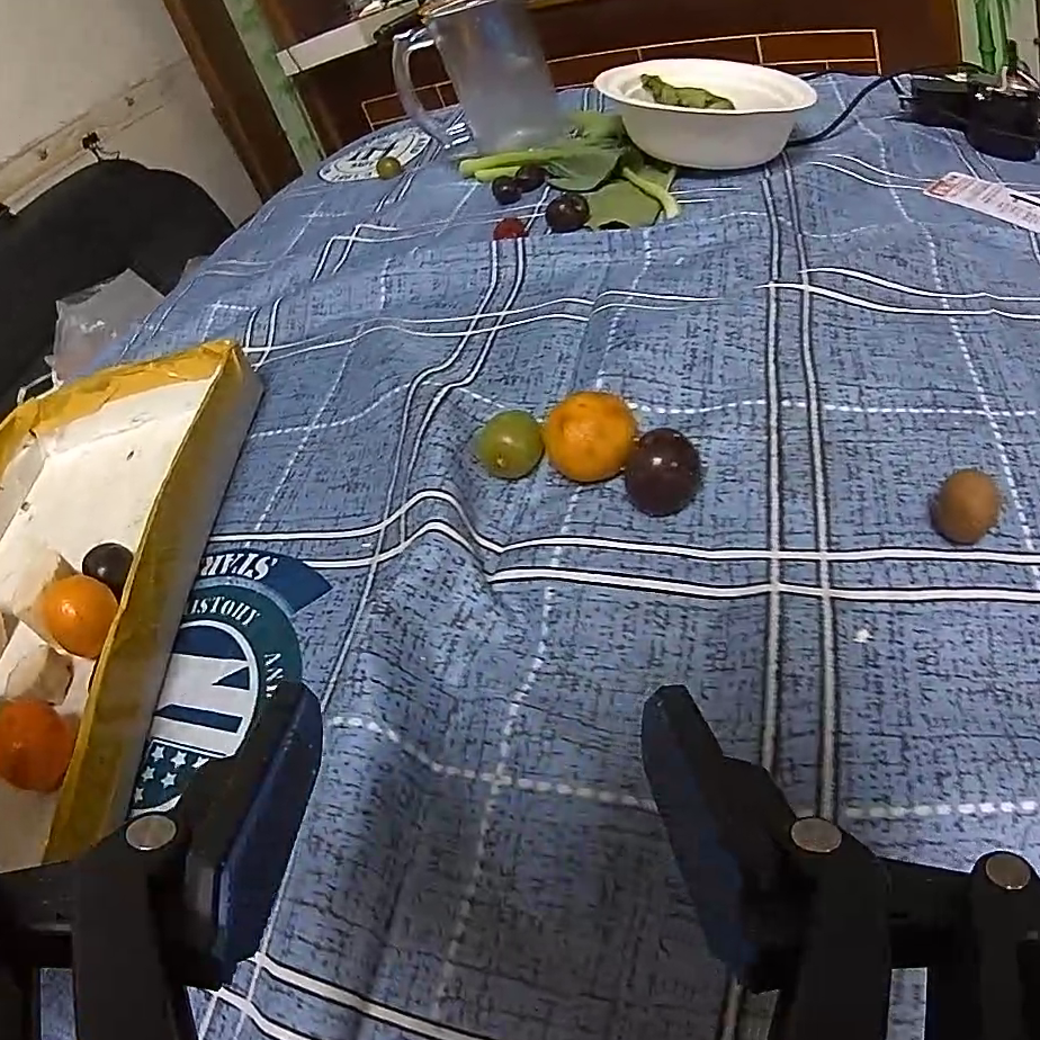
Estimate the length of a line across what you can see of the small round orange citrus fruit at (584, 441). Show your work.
Real size ~ 3.3 cm
Endpoints: (569, 477), (606, 391)
Size in pixels = sqrt((606 - 569)**2 + (477 - 391)**2) = 94 px
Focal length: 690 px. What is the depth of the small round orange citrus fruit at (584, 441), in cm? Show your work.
Depth = focal length * real size / size in pixels = 690 * 3.3 / 94 = 24.2 cm
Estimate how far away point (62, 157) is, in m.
1.198
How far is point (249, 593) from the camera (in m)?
0.260
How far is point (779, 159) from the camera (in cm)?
39.0
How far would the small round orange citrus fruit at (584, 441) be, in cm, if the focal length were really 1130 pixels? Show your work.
Depth = focal length * real size / size in pixels = 1130 * 3.3 / 94 = 39.7 cm
